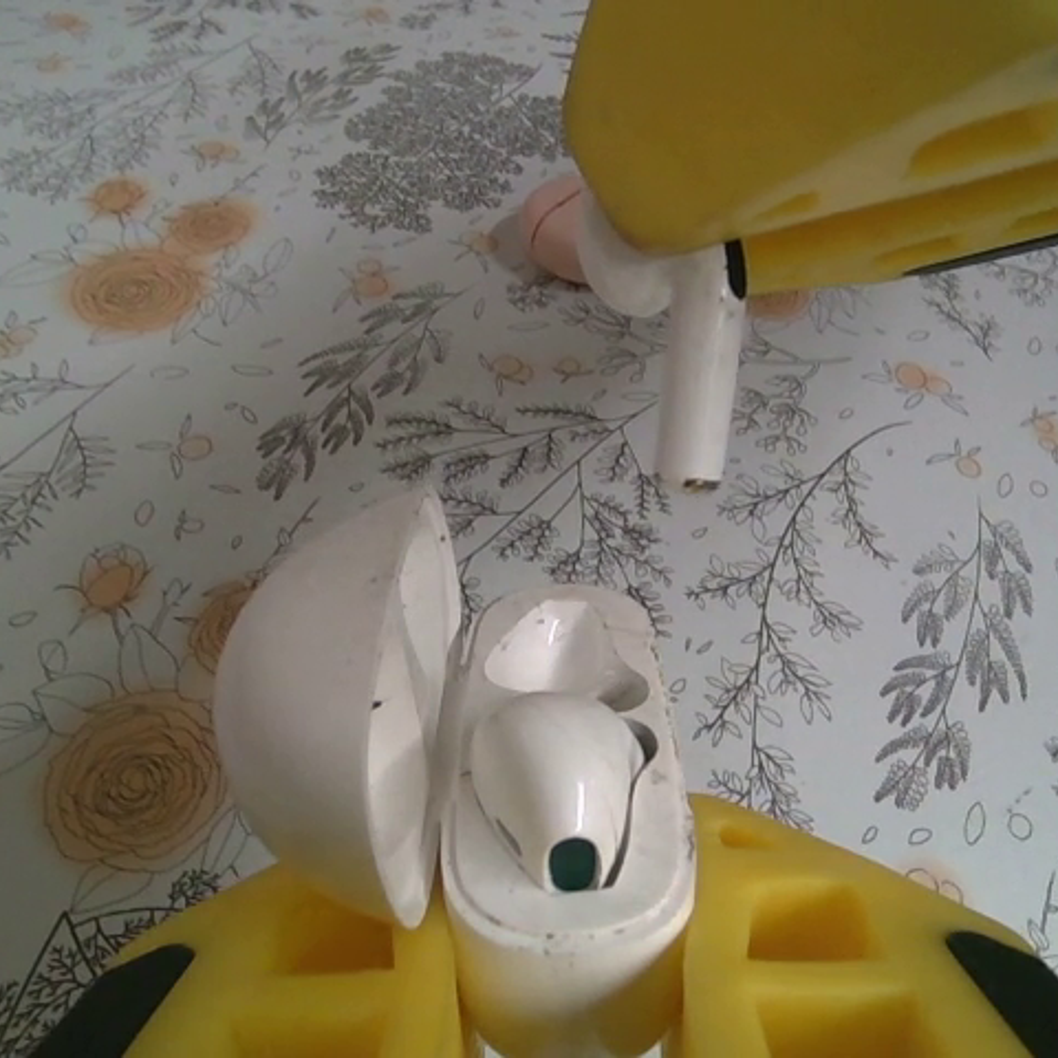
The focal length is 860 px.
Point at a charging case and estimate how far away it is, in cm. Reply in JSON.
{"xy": [578, 915], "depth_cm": 6.1}
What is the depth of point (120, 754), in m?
0.192
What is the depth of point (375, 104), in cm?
37.5
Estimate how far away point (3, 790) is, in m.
0.184
